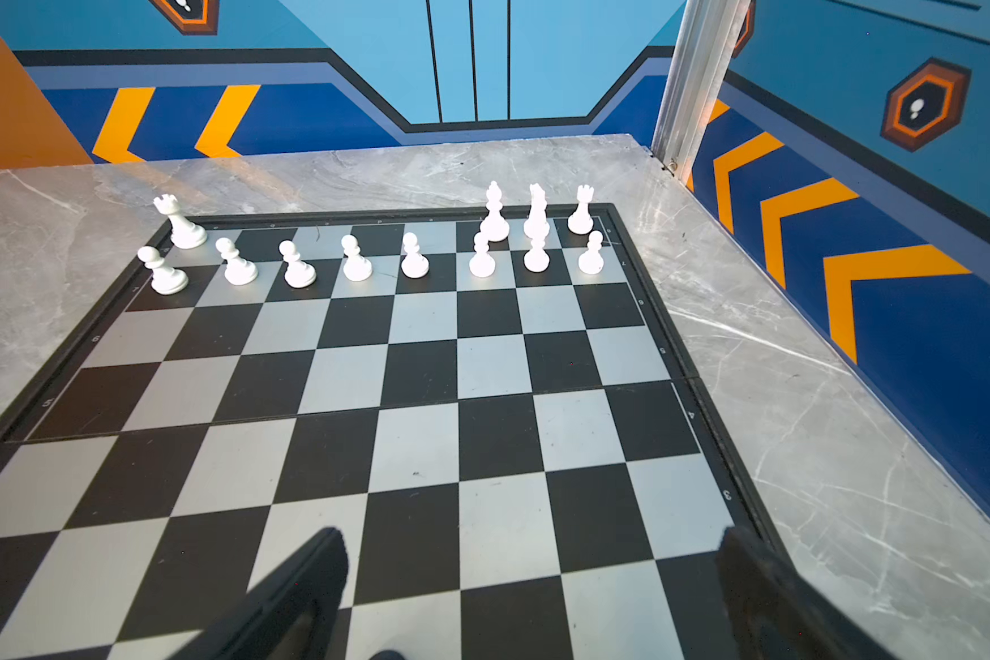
How much must you move, and which ways, to put your fingers on the white pawn seen at (167, 278)?
1: 20.5 cm left, 1.3 cm up, 14.7 cm forward 2: 20.5 cm right, 1.3 cm up, 14.7 cm forward
1
left or right of the gripper, the board seen at (488, 422)?
1: right 2: left
2
How far forward must the end effector still travel before its fingertips come level with the board seen at (488, 422)?
1: 4.5 cm 2: 8.2 cm
2
